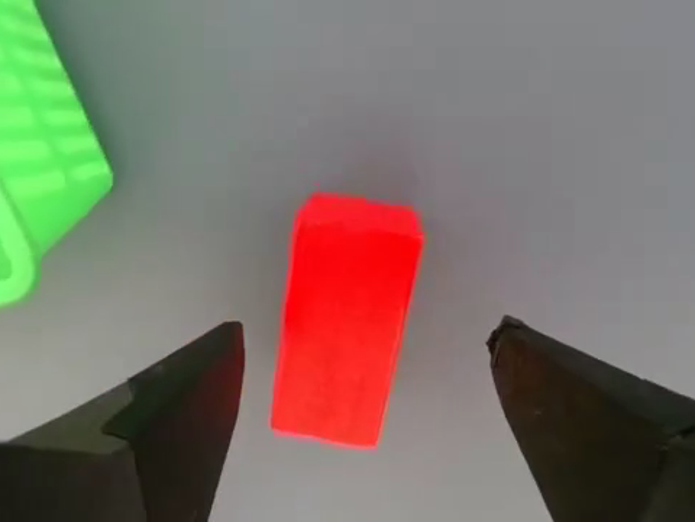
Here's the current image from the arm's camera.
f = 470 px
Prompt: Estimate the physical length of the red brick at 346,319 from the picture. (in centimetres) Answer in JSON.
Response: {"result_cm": 7.0}

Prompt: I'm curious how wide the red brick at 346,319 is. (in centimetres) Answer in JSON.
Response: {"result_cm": 3.1}

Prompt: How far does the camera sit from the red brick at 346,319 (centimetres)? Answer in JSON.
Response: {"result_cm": 12.0}

